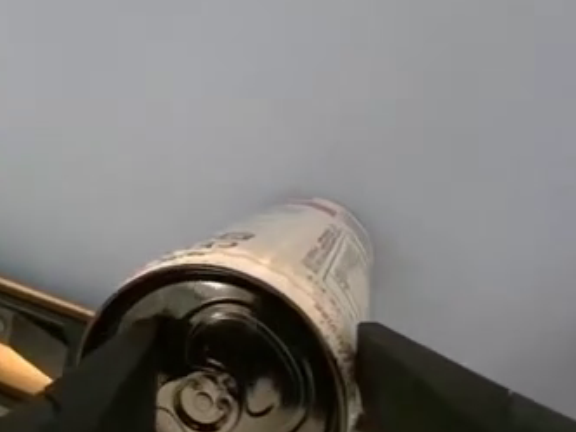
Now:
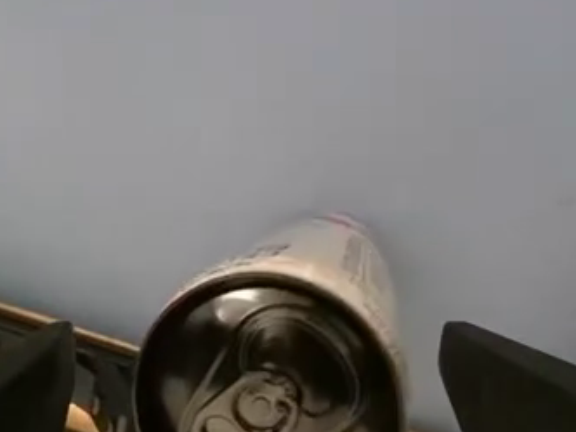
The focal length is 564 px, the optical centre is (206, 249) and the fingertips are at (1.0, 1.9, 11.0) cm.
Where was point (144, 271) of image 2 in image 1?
[124, 245]
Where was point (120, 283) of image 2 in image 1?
[99, 255]
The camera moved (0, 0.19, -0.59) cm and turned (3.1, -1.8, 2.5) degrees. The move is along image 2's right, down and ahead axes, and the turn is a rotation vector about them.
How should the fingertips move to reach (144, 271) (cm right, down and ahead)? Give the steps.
In image 1: (124, 245)
Lens distortion: small
With the camera's turn undone = (124, 245) rotated by (-3.1, 1.8, -2.5) degrees = (142, 279)
Disparity in y = 279 − 271 = 8 px, too small to triangulate
Estimated depth ≈ 25.2 cm
Right of the camera = (x − centre x) × depth / focal length = (144 − 206) × 25.2 / 564 = -2.8 cm
Down from the camera = (y − centre y) × depth / focal length = (271 − 249) × 25.2 / 564 = 1.0 cm
From the fingertips = (right, down, depth) − fingertips = (-2.8, 1.0, 25.2) − (1.0, 1.9, 11.0) = (-3.8, -0.9, 14.2) cm
Between the fingers? no
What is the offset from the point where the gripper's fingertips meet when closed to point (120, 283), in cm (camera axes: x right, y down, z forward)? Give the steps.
In image 1: (99, 255)
Lens distortion: small
With the camera's turn undone = (99, 255) rotated by (-3.1, 1.8, -2.5) degrees = (118, 290)
Disparity in y = 290 − 283 = 7 px, too small to triangulate
Estimated depth ≈ 25.6 cm
Right of the camera = (x − centre x) × depth / focal length = (120 − 206) × 25.6 / 564 = -3.9 cm
Down from the camera = (y − centre y) × depth / focal length = (283 − 249) × 25.6 / 564 = 1.5 cm
From the fingertips = (right, down, depth) − fingertips = (-3.9, 1.5, 25.6) − (1.0, 1.9, 11.0) = (-4.9, -0.4, 14.6) cm
Between the fingers? no
